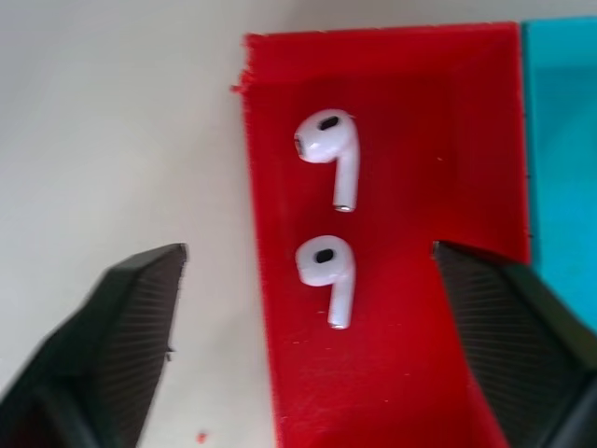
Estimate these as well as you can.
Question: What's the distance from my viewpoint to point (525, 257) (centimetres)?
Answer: 11.2 cm

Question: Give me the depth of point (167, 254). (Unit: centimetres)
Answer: 8.9 cm

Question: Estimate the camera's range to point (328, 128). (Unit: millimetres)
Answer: 127 mm

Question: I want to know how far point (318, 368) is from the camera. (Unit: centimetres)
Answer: 14.3 cm

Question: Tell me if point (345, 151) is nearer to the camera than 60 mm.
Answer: No

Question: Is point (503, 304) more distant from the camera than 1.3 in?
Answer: Yes

